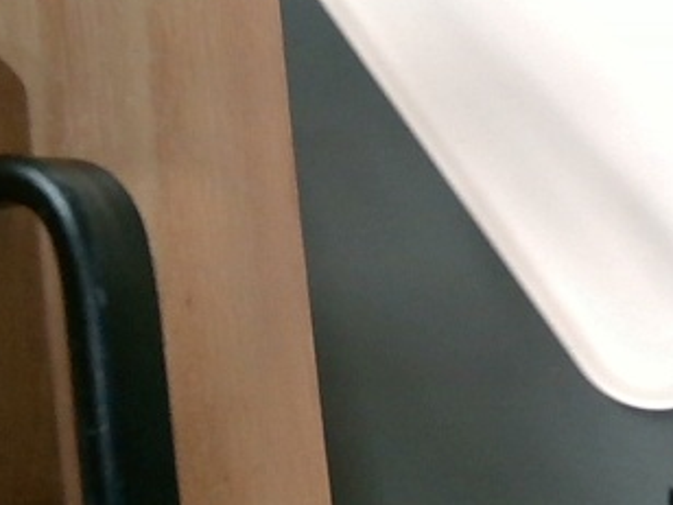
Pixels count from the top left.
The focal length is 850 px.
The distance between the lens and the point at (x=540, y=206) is 35.7 cm.
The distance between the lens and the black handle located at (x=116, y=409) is 12.7 cm.
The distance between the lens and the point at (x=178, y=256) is 20.6 cm.
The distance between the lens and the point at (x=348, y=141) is 40.5 cm.
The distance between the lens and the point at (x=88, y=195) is 13.7 cm.
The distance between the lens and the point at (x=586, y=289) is 34.9 cm.
